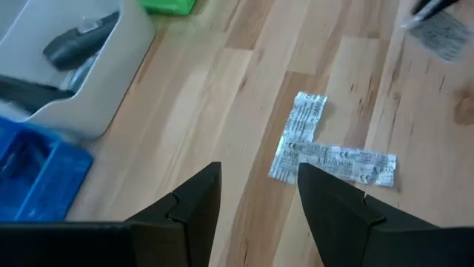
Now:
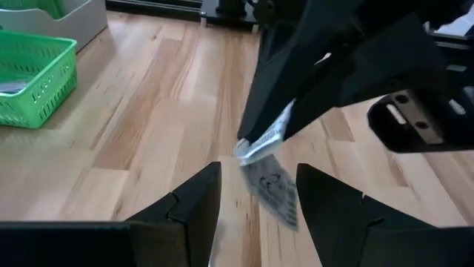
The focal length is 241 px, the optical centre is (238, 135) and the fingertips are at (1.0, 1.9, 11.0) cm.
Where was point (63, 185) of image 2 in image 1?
[206, 61]
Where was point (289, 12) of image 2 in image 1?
out of view
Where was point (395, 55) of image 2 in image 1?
out of view
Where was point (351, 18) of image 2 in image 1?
out of view
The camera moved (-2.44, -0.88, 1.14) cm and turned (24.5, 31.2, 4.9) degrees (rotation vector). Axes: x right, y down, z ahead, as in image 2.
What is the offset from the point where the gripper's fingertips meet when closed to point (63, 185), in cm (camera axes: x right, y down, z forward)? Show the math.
In image 1: (206, 61)
Lens distortion: small, but the point shifts too little to triangulate reliably
Depth by eye ≈ 22.2 cm
Right of the camera ≈ -16.4 cm
Down from the camera ≈ 4.6 cm
From the fingertips = (right, down, depth) - fingertips = (-16.4, 4.6, 22.2) - (1.0, 1.9, 11.0) = (-17.4, 2.7, 11.2) cm
Between the fingers? no
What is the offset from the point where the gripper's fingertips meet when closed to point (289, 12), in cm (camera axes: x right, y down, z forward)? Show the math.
In image 1: out of view, so can't triangulate
Depth by eye ≈ 10.9 cm
Right of the camera = (x - centre x) × depth / focal length = (289 - 238) × 10.9 / 241 = 2.3 cm
Down from the camera = (y - centre y) × depth / focal length = (12 - 135) × 10.9 / 241 = -5.6 cm
From the fingertips = (right, down, depth) - fingertips = (2.3, -5.6, 10.9) - (1.0, 1.9, 11.0) = (1.3, -7.5, -0.1) cm
Between the fingers? no
